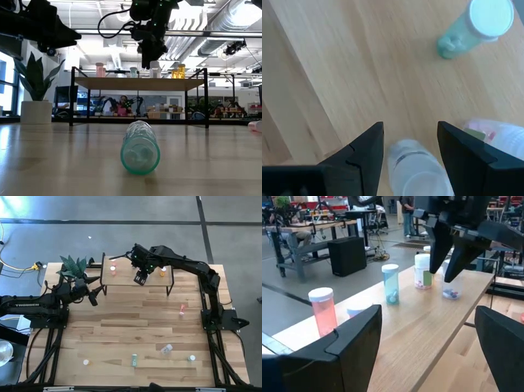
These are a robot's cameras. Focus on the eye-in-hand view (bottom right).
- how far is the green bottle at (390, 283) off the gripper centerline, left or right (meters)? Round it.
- 0.05 m left
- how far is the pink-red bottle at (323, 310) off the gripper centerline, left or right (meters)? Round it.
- 0.12 m left
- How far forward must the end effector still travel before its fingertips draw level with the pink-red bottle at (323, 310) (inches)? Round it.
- 5 in
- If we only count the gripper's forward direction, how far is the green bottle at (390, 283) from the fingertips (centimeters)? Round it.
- 21 cm
